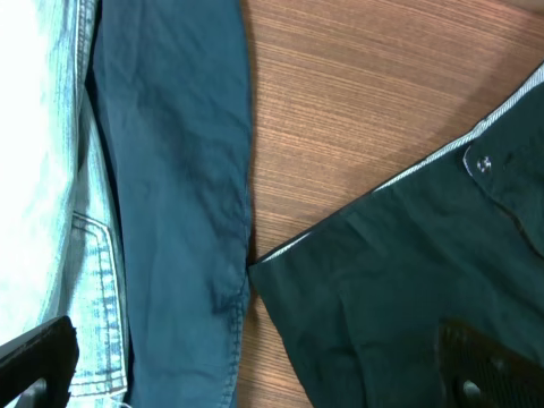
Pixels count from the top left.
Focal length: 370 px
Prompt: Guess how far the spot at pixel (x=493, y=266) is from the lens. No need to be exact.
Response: 31 cm.

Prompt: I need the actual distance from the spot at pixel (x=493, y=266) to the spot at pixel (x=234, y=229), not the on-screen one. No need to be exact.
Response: 21 cm.

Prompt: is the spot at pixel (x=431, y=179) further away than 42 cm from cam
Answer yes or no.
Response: No.

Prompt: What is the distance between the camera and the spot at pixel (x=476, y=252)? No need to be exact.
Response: 30 cm.

